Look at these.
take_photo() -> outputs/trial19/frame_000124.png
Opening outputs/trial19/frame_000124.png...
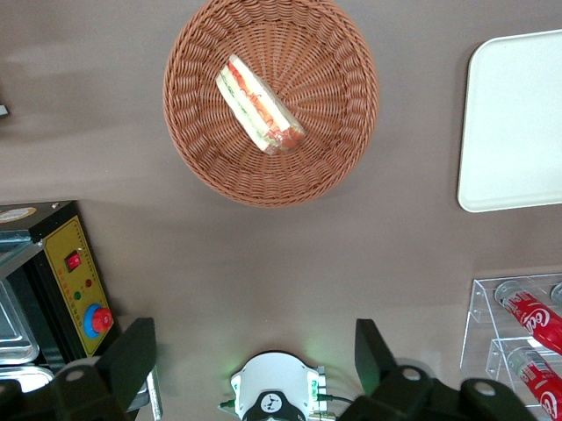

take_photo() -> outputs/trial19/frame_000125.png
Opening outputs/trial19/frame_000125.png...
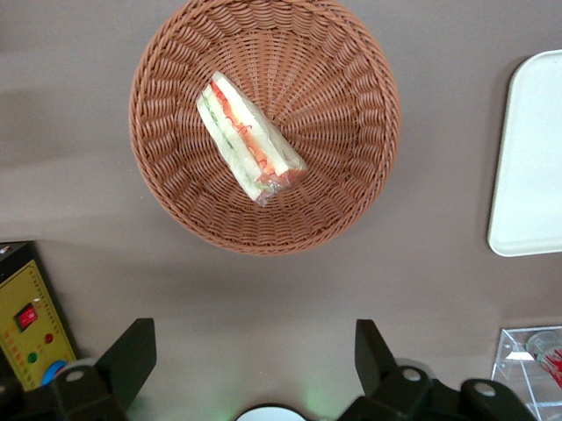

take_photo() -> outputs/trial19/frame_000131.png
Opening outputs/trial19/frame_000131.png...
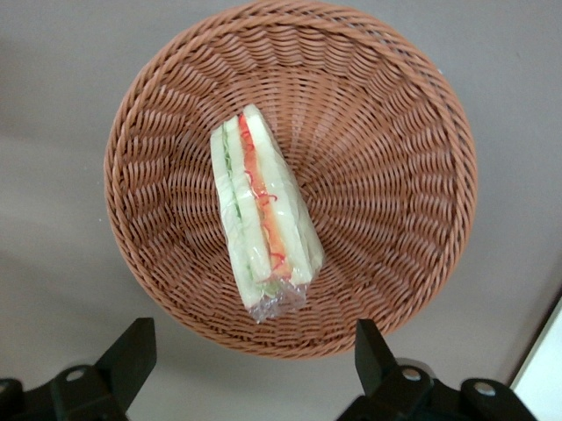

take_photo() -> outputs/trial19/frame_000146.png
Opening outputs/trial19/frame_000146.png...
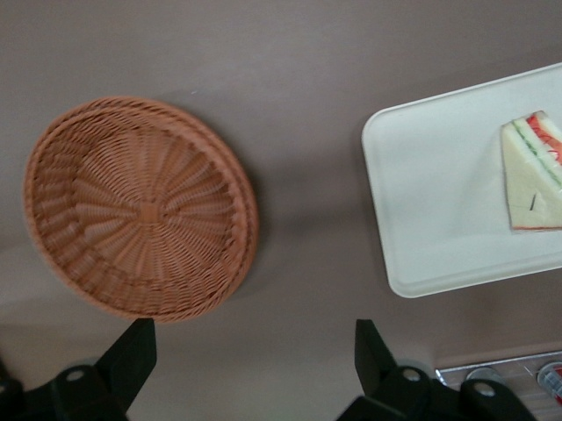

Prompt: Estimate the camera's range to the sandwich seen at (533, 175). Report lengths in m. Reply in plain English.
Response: 0.386 meters.

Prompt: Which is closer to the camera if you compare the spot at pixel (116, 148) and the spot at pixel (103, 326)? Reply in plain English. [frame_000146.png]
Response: The spot at pixel (116, 148), I think.

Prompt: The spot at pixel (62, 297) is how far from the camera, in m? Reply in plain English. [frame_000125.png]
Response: The camera is 0.521 meters from the spot at pixel (62, 297).

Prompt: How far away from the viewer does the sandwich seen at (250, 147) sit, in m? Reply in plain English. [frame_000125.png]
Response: I'd estimate 0.321 meters.

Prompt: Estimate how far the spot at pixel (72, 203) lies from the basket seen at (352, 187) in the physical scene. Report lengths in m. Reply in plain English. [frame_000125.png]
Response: Looks like 0.372 meters.

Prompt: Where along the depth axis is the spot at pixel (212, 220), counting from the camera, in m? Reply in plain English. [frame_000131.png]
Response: About 0.319 meters from the camera.

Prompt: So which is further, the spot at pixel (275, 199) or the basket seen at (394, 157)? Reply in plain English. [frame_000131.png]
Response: the basket seen at (394, 157)

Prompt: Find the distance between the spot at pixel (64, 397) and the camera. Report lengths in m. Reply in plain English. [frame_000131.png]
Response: Close to 0.094 meters.

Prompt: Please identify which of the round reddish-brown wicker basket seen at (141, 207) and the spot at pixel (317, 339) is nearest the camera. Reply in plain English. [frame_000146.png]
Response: Should be the round reddish-brown wicker basket seen at (141, 207).

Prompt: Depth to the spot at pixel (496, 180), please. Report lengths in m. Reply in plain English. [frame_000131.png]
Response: 0.308 meters, roughly.

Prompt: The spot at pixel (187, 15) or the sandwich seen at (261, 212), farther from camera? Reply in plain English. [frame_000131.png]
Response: The spot at pixel (187, 15) is further away.

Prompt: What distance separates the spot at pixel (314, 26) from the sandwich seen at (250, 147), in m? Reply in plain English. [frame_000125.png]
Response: The distance is about 0.143 meters.

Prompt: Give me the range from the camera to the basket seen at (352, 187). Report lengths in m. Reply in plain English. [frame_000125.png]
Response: That's 0.413 meters.

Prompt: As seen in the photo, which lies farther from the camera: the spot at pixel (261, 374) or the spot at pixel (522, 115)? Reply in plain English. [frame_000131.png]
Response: Farther: the spot at pixel (261, 374)

